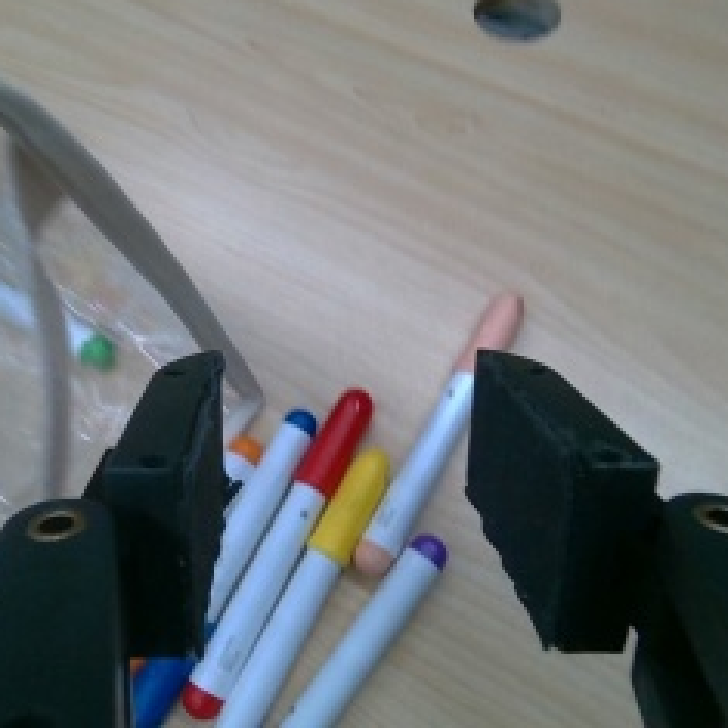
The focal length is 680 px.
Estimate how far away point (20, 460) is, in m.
0.291
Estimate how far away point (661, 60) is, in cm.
36.7
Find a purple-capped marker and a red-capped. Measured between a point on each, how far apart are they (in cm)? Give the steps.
Purple-capped marker: at (367, 642), depth ≈ 23.9 cm
Red-capped: at (320, 472), depth ≈ 26.6 cm
Offset in the image plane ≈ 5.8 cm
Depth offset = 26.6 - 23.9 = 2.7 cm
Straight-line distance = sqrt(offset in the image plane^2 + depth offset^2) = sqrt(5.8^2 + 2.7^2) = 6.4 cm
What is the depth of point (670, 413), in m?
0.281
